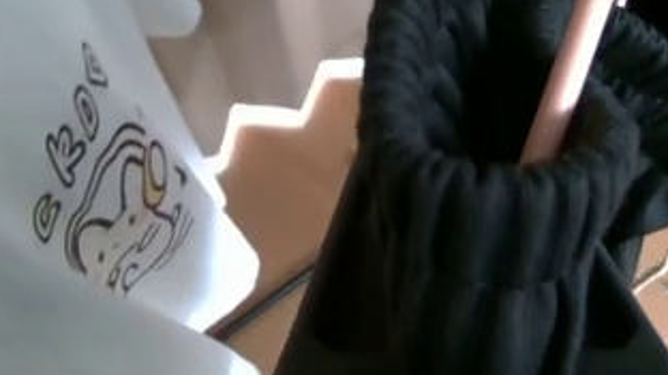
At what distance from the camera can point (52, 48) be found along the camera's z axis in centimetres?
40.7

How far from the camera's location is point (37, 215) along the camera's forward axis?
420 mm

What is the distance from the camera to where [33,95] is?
0.394m

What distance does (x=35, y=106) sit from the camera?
1.305ft

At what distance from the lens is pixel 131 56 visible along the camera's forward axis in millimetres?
498

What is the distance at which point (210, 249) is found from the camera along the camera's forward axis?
2.348 ft

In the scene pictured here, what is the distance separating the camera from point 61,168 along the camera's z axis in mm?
435

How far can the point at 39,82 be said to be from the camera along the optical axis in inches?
15.71
